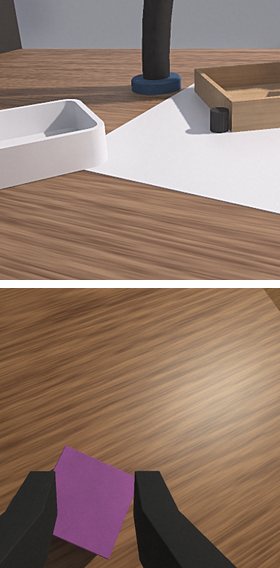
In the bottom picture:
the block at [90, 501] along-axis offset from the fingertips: 9.5 cm
